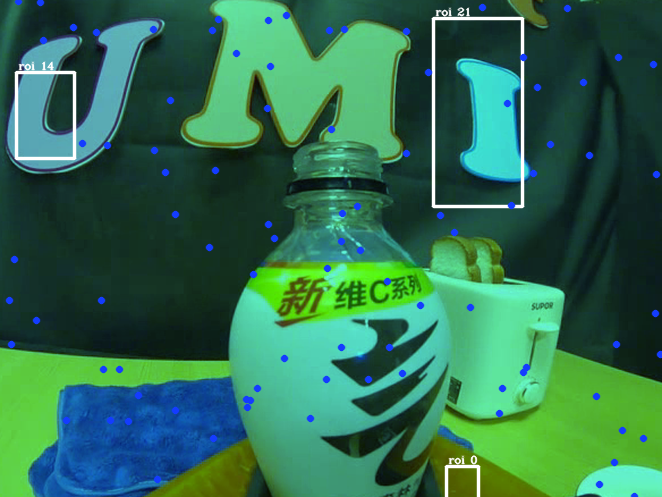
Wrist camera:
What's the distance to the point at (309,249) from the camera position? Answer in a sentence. The picture puts the point at (309,249) at a depth of 8.9 cm.
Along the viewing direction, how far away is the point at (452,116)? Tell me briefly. The depth at the point at (452,116) is 64.6 cm.
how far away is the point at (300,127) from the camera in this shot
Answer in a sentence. From where the picture was taken, the point at (300,127) is about 54.3 cm away.
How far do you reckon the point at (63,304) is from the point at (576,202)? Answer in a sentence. Going straight from the point at (63,304) to the point at (576,202) covers 111.2 cm.
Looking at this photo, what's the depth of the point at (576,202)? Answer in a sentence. The range from the camera to the point at (576,202) is 76.3 cm.
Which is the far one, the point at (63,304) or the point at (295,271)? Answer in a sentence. In terms of distance to the camera, between the point at (63,304) and the point at (295,271) the larger belongs to the point at (63,304).
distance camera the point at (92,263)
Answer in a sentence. The picture puts the point at (92,263) at a depth of 46.9 cm.
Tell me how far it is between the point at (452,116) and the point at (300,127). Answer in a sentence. distance from the point at (452,116) to the point at (300,127) is roughly 31.3 cm
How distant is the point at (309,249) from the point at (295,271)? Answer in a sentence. The straight-line distance between the point at (295,271) and the point at (309,249) is 0.8 cm.
